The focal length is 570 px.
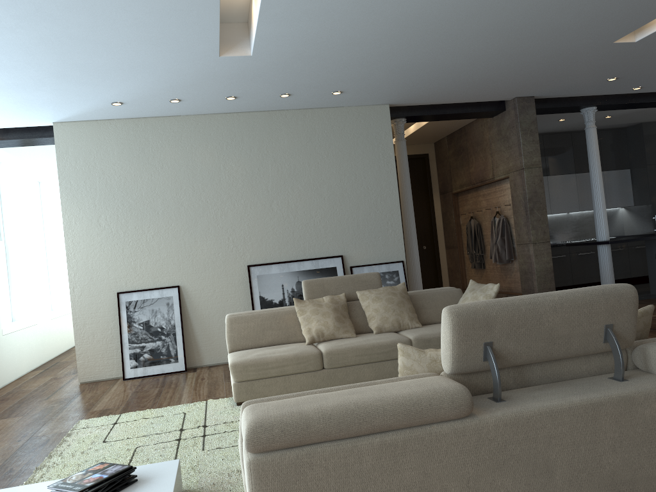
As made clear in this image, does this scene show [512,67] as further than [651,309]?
Yes

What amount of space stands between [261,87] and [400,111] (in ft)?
7.59

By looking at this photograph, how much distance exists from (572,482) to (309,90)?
5.14m

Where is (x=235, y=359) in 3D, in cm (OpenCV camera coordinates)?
(-77, 94, 474)

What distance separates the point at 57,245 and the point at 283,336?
6.77 m

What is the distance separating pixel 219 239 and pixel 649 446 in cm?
545

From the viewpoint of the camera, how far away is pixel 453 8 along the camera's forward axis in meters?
4.48

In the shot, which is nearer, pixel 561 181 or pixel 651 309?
pixel 651 309

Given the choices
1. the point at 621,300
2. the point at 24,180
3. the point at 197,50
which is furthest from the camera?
the point at 24,180

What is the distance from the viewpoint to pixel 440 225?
34.3 feet

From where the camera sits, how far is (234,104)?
655cm

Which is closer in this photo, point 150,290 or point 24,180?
point 150,290

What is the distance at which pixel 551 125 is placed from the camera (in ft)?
32.6

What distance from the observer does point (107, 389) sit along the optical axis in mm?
5987

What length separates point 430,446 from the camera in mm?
1833

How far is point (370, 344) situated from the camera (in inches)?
191

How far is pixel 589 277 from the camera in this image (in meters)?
10.3

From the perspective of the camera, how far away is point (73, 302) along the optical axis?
6467mm

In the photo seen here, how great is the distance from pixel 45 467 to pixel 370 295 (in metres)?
3.00

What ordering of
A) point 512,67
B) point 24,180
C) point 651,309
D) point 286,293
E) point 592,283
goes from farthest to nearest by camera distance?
point 592,283
point 24,180
point 286,293
point 512,67
point 651,309

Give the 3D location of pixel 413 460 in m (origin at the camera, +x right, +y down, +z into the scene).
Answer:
(0.27, 0.69, 1.82)

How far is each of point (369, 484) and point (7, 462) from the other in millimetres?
3175

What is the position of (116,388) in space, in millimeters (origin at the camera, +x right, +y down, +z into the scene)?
(-2227, 1499, 5976)
